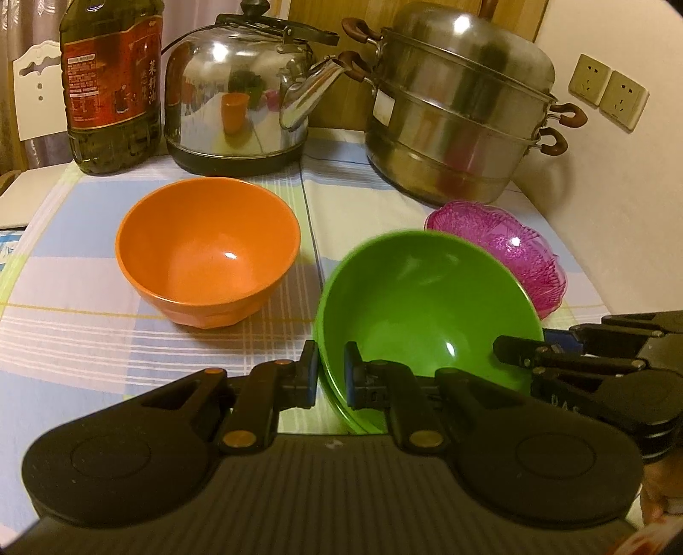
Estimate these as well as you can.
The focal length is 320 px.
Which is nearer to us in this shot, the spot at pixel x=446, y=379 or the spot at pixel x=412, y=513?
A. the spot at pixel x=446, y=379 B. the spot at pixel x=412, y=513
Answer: B
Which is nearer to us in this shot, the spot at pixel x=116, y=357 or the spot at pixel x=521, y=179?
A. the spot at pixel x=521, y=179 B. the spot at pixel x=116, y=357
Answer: B
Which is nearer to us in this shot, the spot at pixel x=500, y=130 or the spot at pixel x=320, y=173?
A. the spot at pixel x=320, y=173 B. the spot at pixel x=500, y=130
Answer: B
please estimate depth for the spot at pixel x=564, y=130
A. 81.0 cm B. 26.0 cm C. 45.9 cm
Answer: C
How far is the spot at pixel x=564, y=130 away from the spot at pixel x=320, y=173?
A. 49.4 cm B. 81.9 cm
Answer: A
